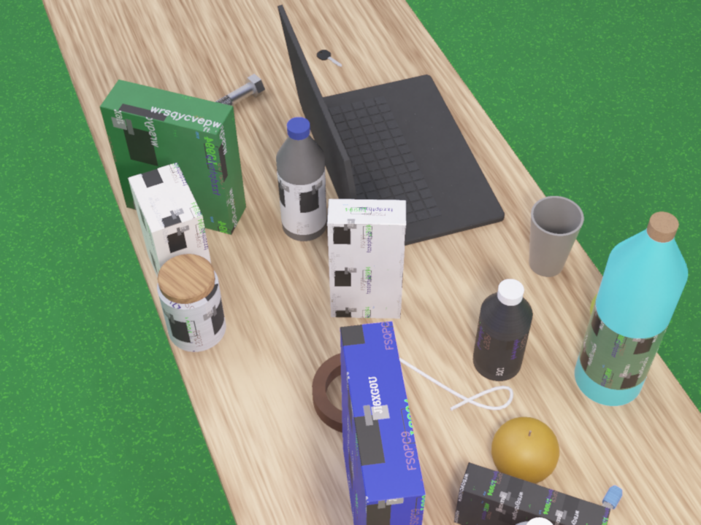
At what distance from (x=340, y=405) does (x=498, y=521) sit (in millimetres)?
257

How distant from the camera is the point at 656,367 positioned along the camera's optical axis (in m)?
1.353

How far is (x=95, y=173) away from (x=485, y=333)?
1753mm

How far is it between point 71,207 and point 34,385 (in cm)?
54.0

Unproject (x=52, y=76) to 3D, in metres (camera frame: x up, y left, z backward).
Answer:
(0.544, 0.869, -3.016)

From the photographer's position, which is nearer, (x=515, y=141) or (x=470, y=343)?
(x=470, y=343)

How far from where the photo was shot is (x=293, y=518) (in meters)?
1.227

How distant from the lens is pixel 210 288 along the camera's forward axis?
129.3 cm

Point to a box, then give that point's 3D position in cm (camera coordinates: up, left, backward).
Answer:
(181, 139), at (16.2, 22.3, -136.5)

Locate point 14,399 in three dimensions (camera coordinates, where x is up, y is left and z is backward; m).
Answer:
(-0.312, 0.763, -2.347)

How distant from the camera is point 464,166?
1560mm

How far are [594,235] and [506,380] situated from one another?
137.6 centimetres

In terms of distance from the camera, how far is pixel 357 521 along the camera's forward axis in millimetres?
1136

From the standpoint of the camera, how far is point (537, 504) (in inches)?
44.90

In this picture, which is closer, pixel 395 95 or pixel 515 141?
pixel 395 95

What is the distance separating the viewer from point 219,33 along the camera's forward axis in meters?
1.771

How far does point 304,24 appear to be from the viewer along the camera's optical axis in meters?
1.785

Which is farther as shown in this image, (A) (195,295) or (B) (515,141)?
(B) (515,141)
